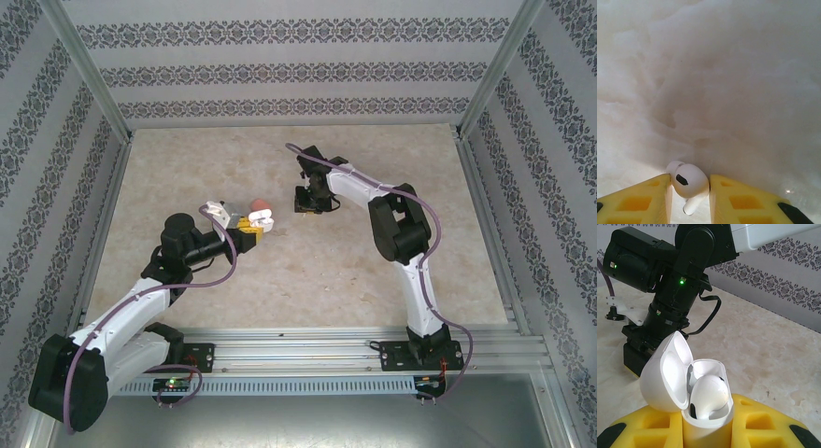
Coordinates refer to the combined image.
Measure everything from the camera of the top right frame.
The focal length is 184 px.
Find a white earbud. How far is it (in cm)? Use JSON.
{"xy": [689, 181], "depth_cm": 8.3}
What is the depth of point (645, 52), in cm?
8.4
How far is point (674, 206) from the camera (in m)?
0.10
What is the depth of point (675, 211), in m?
0.10
